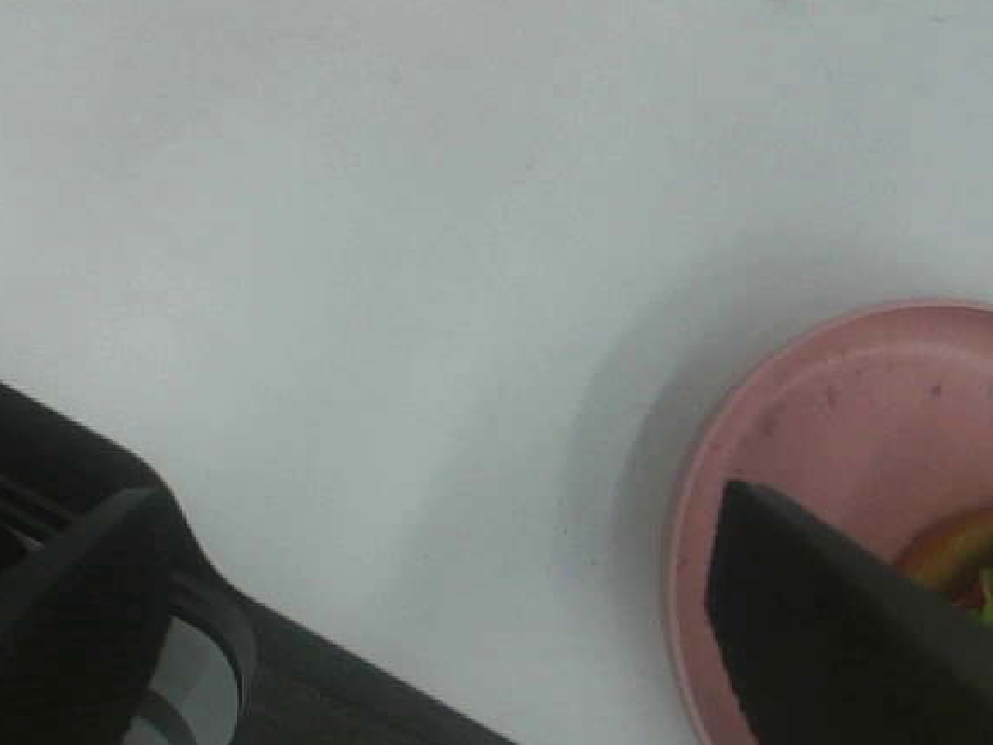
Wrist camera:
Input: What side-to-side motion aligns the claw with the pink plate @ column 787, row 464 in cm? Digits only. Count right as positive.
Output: +13
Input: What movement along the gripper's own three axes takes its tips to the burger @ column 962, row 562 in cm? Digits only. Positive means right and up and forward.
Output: [+19, -11, +15]
